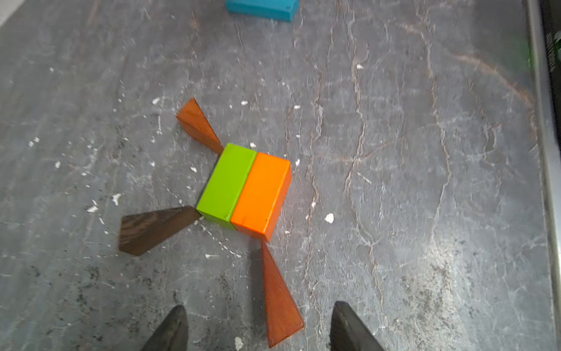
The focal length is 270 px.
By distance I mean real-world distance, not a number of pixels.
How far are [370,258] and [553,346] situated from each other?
0.114 metres

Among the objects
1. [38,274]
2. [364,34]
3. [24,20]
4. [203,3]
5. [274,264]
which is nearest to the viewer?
[274,264]

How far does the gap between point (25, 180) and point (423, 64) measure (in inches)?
17.00

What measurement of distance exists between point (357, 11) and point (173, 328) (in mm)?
353

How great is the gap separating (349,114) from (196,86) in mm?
170

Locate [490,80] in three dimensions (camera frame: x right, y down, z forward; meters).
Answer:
(0.195, -0.084, 0.271)

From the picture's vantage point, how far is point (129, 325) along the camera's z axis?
20.9 cm

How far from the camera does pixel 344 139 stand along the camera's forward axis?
0.259 m

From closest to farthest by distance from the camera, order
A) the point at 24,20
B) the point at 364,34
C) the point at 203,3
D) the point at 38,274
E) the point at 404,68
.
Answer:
the point at 38,274 < the point at 404,68 < the point at 364,34 < the point at 203,3 < the point at 24,20

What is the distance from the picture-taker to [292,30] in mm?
322

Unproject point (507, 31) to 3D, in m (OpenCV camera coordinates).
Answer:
(0.229, -0.137, 0.293)

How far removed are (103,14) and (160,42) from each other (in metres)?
0.125

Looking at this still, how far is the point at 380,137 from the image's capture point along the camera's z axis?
0.842 ft

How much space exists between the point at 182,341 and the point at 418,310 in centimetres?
17.6

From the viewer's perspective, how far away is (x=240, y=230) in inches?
8.65

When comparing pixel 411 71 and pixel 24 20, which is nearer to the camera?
pixel 411 71

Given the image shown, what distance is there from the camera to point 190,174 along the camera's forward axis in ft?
0.844

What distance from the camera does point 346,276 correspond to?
213 mm

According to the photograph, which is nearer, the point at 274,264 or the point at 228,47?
the point at 274,264

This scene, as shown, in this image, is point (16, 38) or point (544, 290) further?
point (16, 38)

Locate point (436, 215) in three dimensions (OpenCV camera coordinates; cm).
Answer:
(12.1, 2.9, 22.6)

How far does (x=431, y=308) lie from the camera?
20.1 centimetres

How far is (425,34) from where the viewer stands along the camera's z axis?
0.301 metres
